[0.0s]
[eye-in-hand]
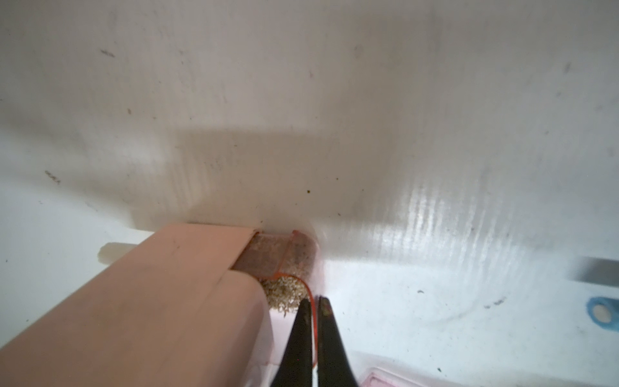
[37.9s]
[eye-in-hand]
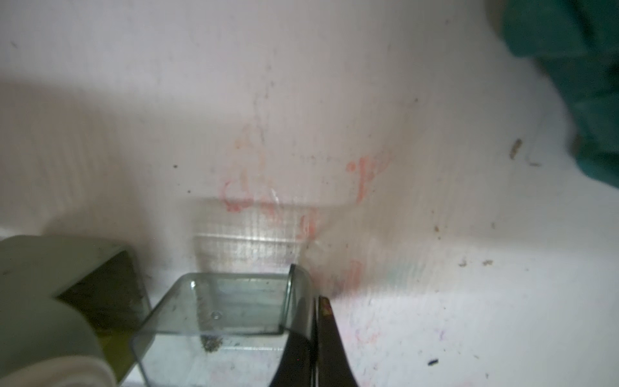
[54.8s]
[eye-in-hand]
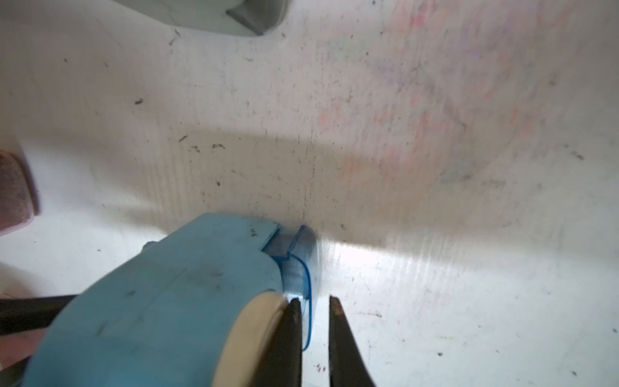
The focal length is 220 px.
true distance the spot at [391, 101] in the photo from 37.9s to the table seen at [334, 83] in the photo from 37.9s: 0.02 m
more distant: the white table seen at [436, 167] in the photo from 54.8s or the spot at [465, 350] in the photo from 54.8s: The spot at [465, 350] in the photo from 54.8s
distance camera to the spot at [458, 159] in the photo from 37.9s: 0.08 m
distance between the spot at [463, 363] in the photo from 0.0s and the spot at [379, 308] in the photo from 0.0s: 0.06 m
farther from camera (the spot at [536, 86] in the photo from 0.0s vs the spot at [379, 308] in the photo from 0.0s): The spot at [379, 308] in the photo from 0.0s
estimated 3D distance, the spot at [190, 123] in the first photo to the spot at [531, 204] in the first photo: 0.14 m
